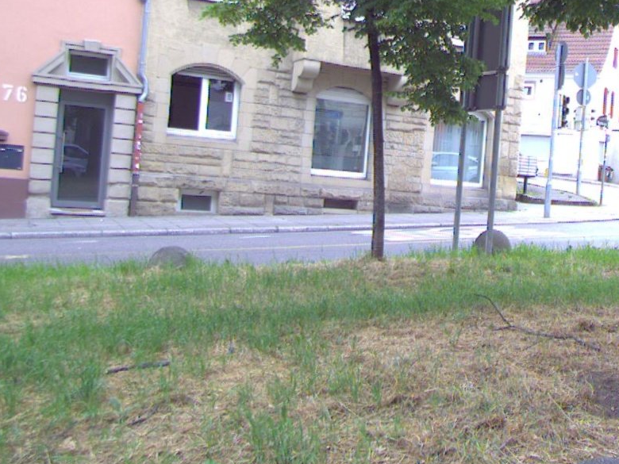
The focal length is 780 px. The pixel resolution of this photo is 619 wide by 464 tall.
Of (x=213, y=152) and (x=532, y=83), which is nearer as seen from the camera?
(x=213, y=152)

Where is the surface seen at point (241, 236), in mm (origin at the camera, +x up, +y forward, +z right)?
(-61, 13763, -1115)

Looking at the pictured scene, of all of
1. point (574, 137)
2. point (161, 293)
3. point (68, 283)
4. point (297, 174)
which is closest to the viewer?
point (161, 293)

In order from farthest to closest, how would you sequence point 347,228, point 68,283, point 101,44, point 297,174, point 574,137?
point 574,137 > point 297,174 > point 101,44 > point 347,228 > point 68,283

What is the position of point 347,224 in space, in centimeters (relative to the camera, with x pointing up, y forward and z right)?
(17, 1665, 84)

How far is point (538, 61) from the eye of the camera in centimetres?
4580

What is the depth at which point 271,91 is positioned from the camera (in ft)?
60.3

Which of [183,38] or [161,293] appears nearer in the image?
[161,293]

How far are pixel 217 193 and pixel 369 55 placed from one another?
996 centimetres

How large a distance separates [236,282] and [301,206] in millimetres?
12106

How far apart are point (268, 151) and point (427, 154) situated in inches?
172

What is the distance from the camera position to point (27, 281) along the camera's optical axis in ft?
22.8

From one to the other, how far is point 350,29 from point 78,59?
33.9 feet

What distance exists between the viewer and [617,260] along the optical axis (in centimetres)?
856

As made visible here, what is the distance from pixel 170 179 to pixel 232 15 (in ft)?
32.1

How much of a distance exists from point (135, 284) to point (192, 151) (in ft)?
37.9

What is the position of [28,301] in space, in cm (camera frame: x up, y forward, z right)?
(-47, 604, -197)

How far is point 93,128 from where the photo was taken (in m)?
17.5

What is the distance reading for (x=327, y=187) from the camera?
62.4 ft

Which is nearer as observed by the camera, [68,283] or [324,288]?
[324,288]

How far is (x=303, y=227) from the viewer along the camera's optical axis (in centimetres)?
1592

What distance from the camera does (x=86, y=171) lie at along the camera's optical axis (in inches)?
690

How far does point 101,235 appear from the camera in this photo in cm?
1374
